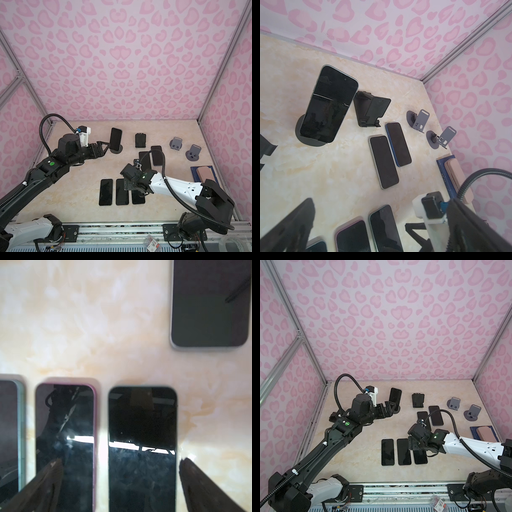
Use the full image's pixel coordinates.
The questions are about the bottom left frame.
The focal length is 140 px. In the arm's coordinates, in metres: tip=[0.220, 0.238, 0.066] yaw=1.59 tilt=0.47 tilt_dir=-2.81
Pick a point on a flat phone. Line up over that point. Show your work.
Flat phone: at (142, 423)
Going straight down, the gripper lands at: (126, 435)
Error right in the picture ≈ 0.016 m
Error up in the picture ≈ 0.013 m
Picture right, in the arm's axes = (cos(yaw), sin(yaw)) = (cos(1.59), sin(1.59)) = (-0.019, 1.000)
Picture up, in the arm's axes = (-sin(yaw), cos(yaw)) = (-1.000, -0.019)
Move = error right · picture right + error up · picture up = 0.016 · (-0.019, 1.000) + 0.013 · (-1.000, -0.019) = (-0.013, 0.016) m
Goal = tip + move = (0.220, 0.238) + (-0.013, 0.016) = (0.207, 0.254) m
Distance to move = √((-0.013)² + 0.016²) = 0.021 m
Lined up already (within 0.02 m)? 0.021 ≥ 0.02, so no
